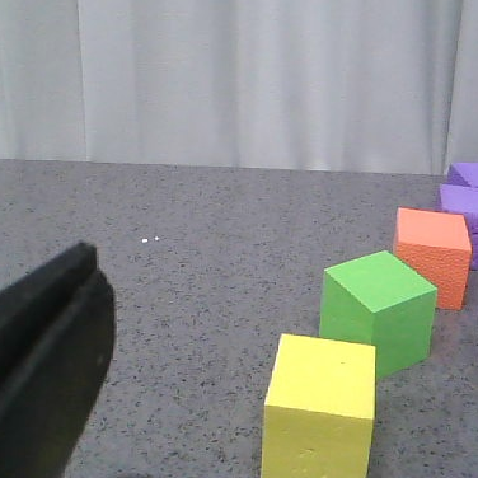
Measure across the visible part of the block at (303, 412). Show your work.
Physical size ~ 5.9 cm
Edge pixels: (265, 409), (373, 418)
Size in pixels = sqrt((373 - 265)**2 + (418 - 409)**2) = 108 px
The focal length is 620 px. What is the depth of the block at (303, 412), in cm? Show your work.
Depth = focal length * physical size / size in pixels = 620 * 5.9 / 108 = 33.9 cm
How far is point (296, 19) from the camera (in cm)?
72.0
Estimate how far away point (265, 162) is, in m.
0.792
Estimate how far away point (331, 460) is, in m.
0.351
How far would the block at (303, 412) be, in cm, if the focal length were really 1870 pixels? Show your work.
Depth = focal length * physical size / size in pixels = 1870 * 5.9 / 108 = 102.2 cm
